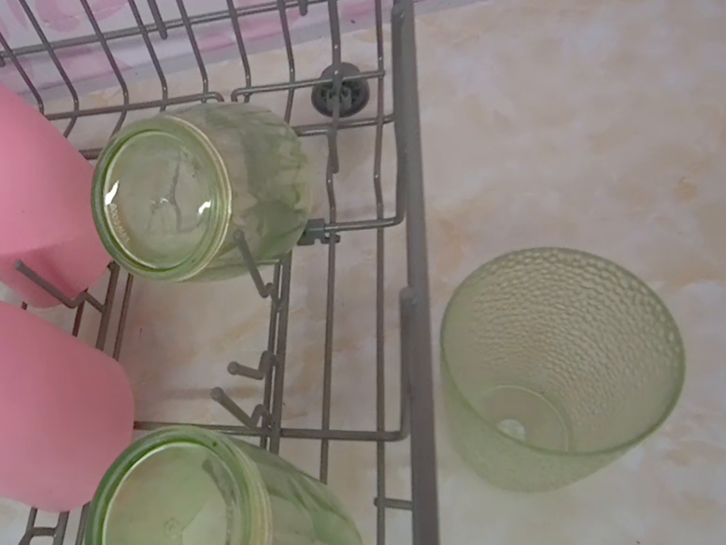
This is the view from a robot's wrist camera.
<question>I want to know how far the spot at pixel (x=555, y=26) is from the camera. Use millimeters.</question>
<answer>About 469 mm</answer>
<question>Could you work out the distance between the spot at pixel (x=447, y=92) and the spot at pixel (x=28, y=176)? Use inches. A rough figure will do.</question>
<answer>About 11 in</answer>
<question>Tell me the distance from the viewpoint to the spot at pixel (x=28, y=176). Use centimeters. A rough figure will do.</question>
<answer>About 26 cm</answer>
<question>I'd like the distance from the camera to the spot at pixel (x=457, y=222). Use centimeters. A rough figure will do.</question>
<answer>About 40 cm</answer>
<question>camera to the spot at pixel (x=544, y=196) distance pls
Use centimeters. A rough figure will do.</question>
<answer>About 40 cm</answer>
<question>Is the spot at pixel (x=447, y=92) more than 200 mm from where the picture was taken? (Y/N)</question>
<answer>Y</answer>
